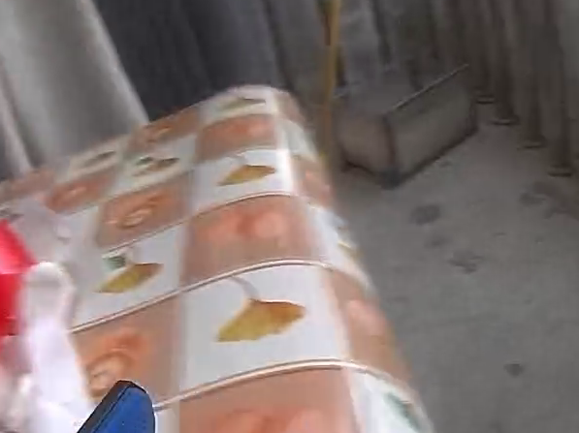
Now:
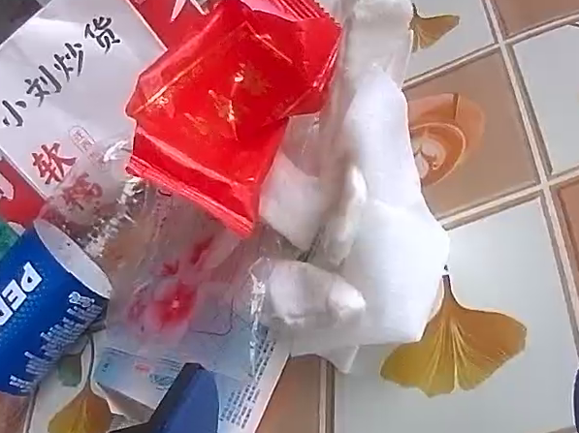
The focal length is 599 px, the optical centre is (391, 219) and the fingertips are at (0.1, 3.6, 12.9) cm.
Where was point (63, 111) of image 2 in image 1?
out of view
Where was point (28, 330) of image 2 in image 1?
out of view
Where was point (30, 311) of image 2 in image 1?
out of view
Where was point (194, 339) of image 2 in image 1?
out of view
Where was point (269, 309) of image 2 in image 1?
out of view
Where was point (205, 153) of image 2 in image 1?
out of view
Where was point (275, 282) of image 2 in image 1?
out of view
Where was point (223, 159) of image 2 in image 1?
out of view
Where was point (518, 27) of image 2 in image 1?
[196, 277]
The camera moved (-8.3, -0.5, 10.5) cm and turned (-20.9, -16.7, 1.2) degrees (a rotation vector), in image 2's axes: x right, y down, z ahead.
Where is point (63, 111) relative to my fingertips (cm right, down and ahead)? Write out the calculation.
Match in image 1: out of view, so can't triangulate
Estimated depth: about 29.1 cm
Right of the camera: about -18.1 cm
Down from the camera: about -6.0 cm
From the fingertips = (right, down, depth) - fingertips = (-18.1, -6.0, 29.1) - (0.1, 3.6, 12.9) = (-18.2, -9.6, 16.2) cm
Between the fingers? no
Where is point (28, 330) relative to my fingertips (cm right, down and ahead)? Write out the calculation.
Match in image 1: out of view, so can't triangulate
Estimated depth: about 25.6 cm
Right of the camera: about -18.1 cm
Down from the camera: about 5.6 cm
From the fingertips = (right, down, depth) - fingertips = (-18.1, 5.6, 25.6) - (0.1, 3.6, 12.9) = (-18.2, 2.0, 12.7) cm
Between the fingers? no
